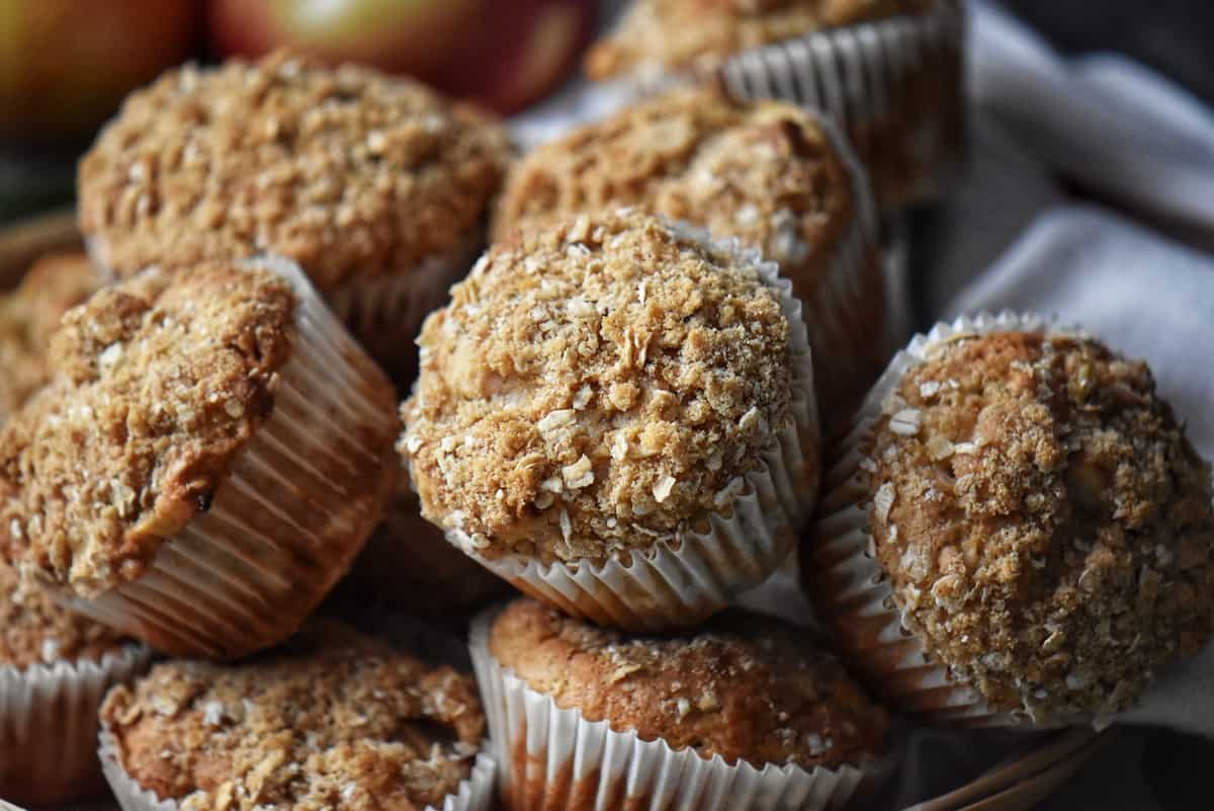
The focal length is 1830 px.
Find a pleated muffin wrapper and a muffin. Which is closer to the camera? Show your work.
Pleated muffin wrapper: pixel (863, 574), depth ≈ 28.1 cm
Muffin: pixel (299, 183), depth ≈ 32.2 cm
Depths: 28.1 < 32.2
Closer: pleated muffin wrapper
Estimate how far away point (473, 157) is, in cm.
33.9
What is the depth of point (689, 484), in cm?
26.2
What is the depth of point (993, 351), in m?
0.282
